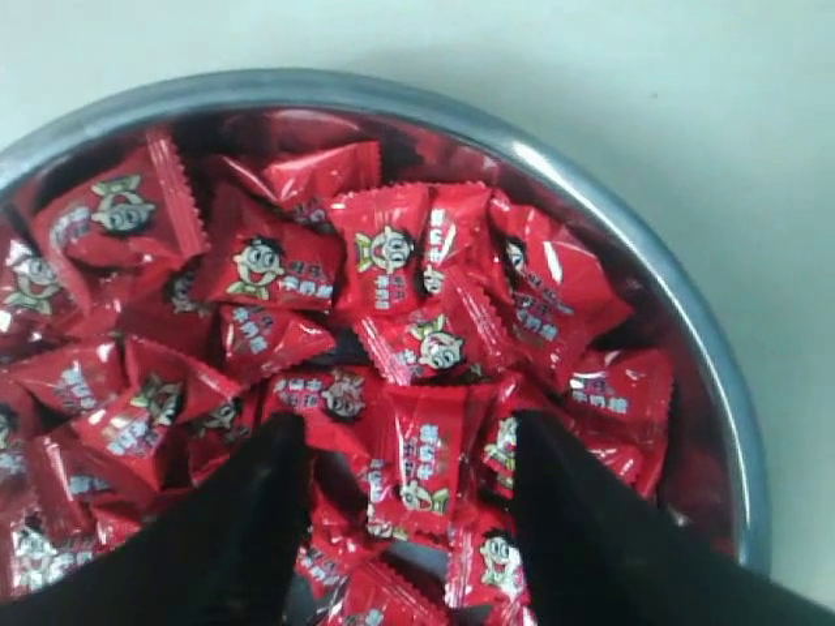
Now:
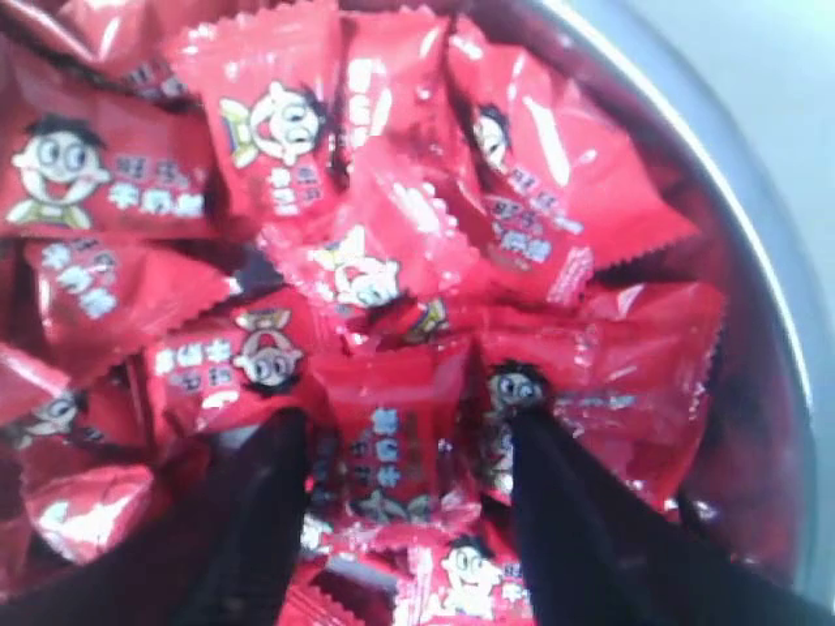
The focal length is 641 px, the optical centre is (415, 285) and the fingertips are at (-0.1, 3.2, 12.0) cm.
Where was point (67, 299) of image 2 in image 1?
[242, 340]
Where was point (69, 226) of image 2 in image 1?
[257, 297]
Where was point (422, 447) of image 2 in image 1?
[451, 455]
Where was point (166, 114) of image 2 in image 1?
[319, 237]
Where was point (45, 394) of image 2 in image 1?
[222, 399]
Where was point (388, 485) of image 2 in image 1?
[423, 478]
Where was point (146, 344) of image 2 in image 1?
[275, 373]
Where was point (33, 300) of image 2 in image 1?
[221, 340]
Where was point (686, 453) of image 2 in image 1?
[655, 465]
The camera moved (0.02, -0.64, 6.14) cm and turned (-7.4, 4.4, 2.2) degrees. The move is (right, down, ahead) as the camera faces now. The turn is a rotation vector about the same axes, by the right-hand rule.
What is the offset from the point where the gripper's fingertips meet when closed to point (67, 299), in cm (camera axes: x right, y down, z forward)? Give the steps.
Match in image 1: (242, 340)
Lens distortion: small
Corrected for the turn = (242, 340) rotated by (7.4, -4.4, -2.2) degrees = (189, 265)
Shift in x = 189 - 67 = 122 px
Pixels from centre = 189 - 415 = -226 px
Depth = (focal length * move right - pixels from centre * move ahead) / shift = (641 * 0.02 - (-226) * 6.14) / 122 = (12.82 - (-1387.64)) / 122 = 1400.46 / 122 = 11.5 cm
Right of the camera = (x - centre x) * depth / focal length = (67 - 415) * 11.5 / 641 = -6.2 cm
Down from the camera = (y - centre y) * depth / focal length = (299 - 285) * 11.5 / 641 = 0.3 cm
Offset = (right, down, depth) - fingertips = (-6.2, 0.3, 11.5) - (-0.1, 3.2, 12.0) = (-6.1, -2.9, -0.5) cm
Between the fingers? no
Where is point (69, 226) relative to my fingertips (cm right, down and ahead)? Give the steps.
Match in image 1: (257, 297)
Lens distortion: small
Corrected for the turn = (257, 297) rotated by (7.4, -4.4, -2.2) degrees = (202, 220)
Shift in x = 202 - 69 = 133 px
Pixels from centre = 202 - 415 = -213 px
Depth = (focal length * move right - pixels from centre * move ahead) / shift = (641 * 0.02 - (-213) * 6.14) / 133 = (12.82 - (-1307.82)) / 133 = 1320.64 / 133 = 9.9 cm
Right of the camera = (x - centre x) * depth / focal length = (69 - 415) * 9.9 / 641 = -5.3 cm
Down from the camera = (y - centre y) * depth / focal length = (226 - 285) * 9.9 / 641 = -0.9 cm
Offset = (right, down, depth) - fingertips = (-5.3, -0.9, 9.9) - (-0.1, 3.2, 12.0) = (-5.2, -4.1, -2.1) cm
Between the fingers? no
